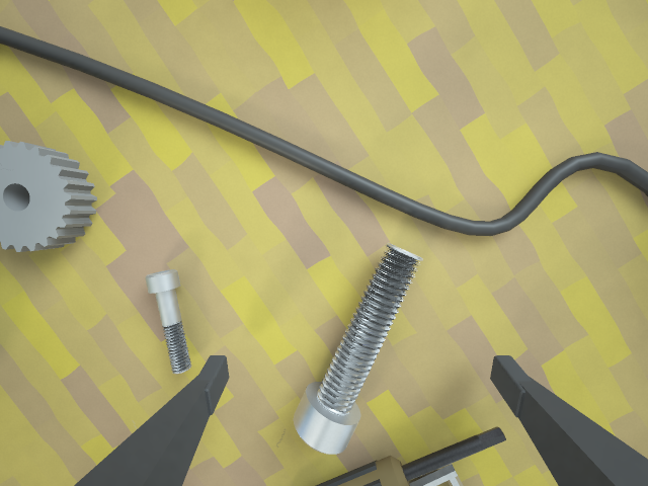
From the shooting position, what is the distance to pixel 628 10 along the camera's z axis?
0.123 meters

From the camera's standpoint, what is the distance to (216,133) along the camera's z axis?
13.0cm

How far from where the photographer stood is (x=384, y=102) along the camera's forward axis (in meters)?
0.128

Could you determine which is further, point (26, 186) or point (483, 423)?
point (483, 423)

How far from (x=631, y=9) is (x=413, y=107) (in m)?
0.093

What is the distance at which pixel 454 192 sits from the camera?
0.429 feet

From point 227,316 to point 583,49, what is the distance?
185 millimetres

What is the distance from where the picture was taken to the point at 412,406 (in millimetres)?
140

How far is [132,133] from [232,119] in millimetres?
45

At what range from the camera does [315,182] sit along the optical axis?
0.131m

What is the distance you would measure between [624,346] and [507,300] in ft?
0.183

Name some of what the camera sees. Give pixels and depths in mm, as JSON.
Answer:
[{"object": "gear", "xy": [50, 197], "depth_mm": 120}, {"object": "bolt", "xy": [354, 358], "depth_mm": 119}, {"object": "screwdriver", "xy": [401, 474], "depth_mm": 130}]

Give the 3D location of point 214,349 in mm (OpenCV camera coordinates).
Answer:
(-50, 48, 139)

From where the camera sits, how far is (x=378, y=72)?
12.6cm

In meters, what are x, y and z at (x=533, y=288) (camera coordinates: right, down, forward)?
(0.091, 0.020, 0.134)

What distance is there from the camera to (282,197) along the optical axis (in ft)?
0.433
